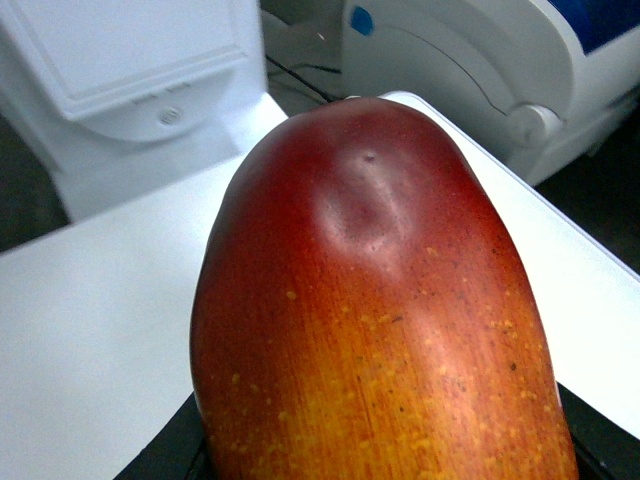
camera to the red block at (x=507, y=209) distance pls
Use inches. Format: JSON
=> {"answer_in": null}
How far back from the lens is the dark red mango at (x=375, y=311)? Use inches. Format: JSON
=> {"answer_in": 2.4}
